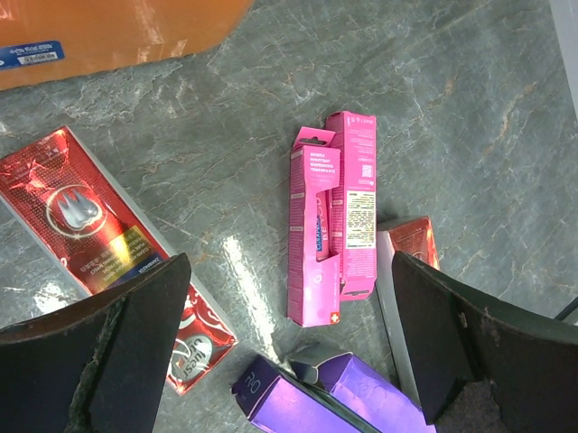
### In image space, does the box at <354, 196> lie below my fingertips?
no

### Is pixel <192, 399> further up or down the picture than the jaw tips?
down

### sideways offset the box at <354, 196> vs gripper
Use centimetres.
5.8 right

